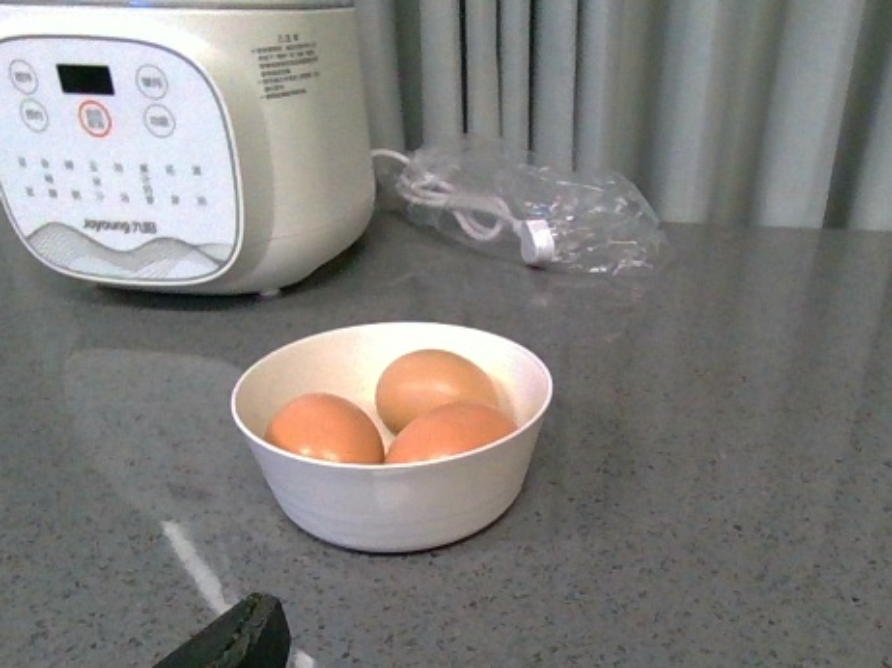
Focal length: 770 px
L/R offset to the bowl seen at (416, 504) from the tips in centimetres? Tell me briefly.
Best guess: 4.4 cm to the left.

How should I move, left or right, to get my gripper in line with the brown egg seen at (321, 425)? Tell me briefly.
Left, judging by the image.

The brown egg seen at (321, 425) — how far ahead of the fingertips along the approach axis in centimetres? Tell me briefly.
Something like 16.4 cm.

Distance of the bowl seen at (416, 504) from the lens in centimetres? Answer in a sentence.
It's roughly 25.5 cm from the lens.

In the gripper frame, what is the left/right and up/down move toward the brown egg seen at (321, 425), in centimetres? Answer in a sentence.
Go 8.0 cm to the left and 6.1 cm down.

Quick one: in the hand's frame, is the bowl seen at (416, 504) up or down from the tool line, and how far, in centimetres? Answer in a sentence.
In gripper coordinates, the vertical correction needed to align with the bowl seen at (416, 504) is 7.5 cm down.

